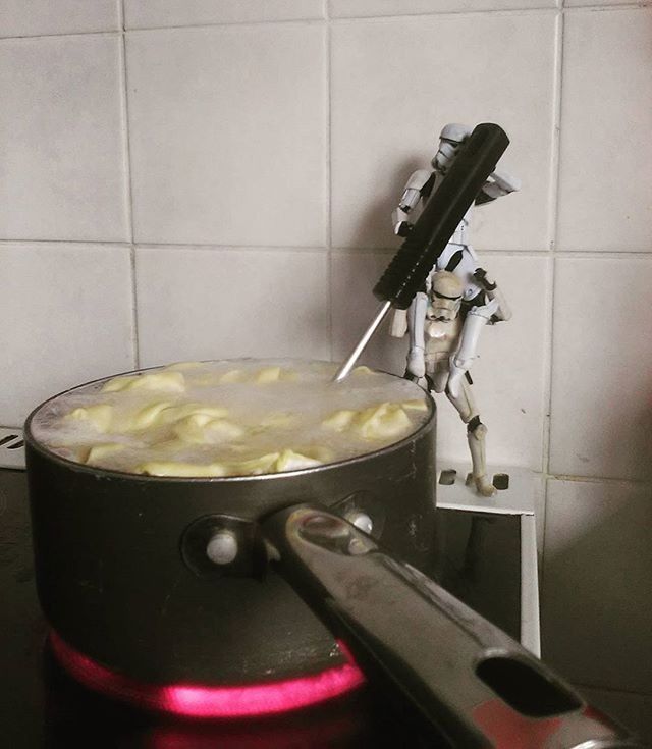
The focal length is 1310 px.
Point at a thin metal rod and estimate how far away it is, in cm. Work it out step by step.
Pixel: (362, 342)
Endpoints: (336, 381), (389, 302)
Size in pixels = sqrt((389 - 336)^2 + (381 - 302)^2) = 95 px
Real size ≈ 5.0 cm
Depth = focal length * real size / size in pixels = 1310 * 5.0 / 95 = 68.9 cm
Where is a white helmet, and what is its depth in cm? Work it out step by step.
Pixel: (449, 146)
Endpoints: (437, 170), (459, 124)
Size in pixels = sqrt((459 - 437)^2 + (170 - 124)^2) = 51 px
Real size ≈ 2.8 cm
Depth = focal length * real size / size in pixels = 1310 * 2.8 / 51 = 71.9 cm
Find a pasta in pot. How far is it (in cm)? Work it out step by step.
Pixel: (230, 418)
Endpoints: (32, 427), (429, 409)
Size in pixels = sqrt((429 - 32)^2 + (427 - 409)^2) = 397 px
Real size ≈ 18.3 cm
Depth = focal length * real size / size in pixels = 1310 * 18.3 / 397 = 60.4 cm
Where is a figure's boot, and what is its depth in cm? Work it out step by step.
Pixel: (479, 457)
Endpoints: (474, 416), (485, 495)
Size in pixels = sqrt((485 - 474)^2 + (495 - 416)^2) = 80 px
Real size ≈ 4.7 cm
Depth = focal length * real size / size in pixels = 1310 * 4.7 / 80 = 77.0 cm
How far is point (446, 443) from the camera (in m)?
0.812
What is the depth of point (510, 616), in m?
0.637
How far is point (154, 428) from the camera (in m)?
0.600
